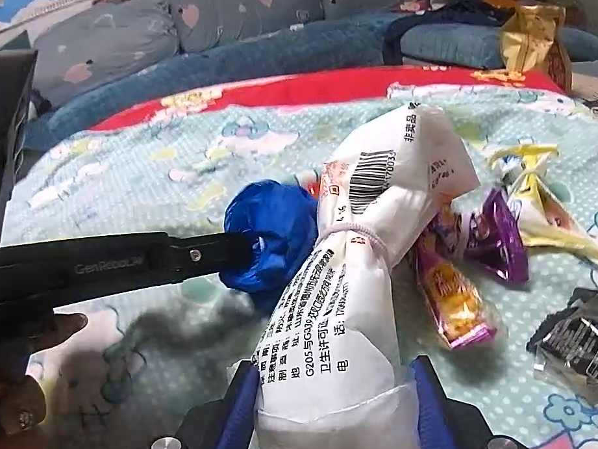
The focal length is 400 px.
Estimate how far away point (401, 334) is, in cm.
18.8
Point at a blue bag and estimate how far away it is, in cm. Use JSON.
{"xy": [271, 234], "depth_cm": 19.1}
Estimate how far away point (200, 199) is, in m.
0.296
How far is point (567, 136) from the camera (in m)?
0.306
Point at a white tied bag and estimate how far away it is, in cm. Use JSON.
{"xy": [361, 319], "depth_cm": 11.3}
